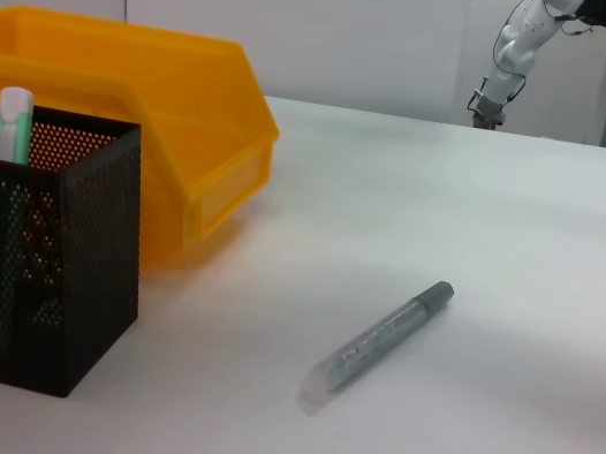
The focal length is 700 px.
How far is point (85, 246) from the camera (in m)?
0.305
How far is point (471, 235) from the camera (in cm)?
51.8
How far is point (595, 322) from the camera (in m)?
0.422
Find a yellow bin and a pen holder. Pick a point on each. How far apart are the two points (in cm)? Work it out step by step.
Yellow bin: pixel (189, 88), depth ≈ 50.2 cm
Pen holder: pixel (51, 226), depth ≈ 28.4 cm
Gap in the image plane ≈ 8.6 cm
Depth gap = 50.2 - 28.4 = 21.8 cm
Straight-line distance = √(gap in the image plane² + depth gap²) = √(8.6² + 21.8²) = 23.4 cm
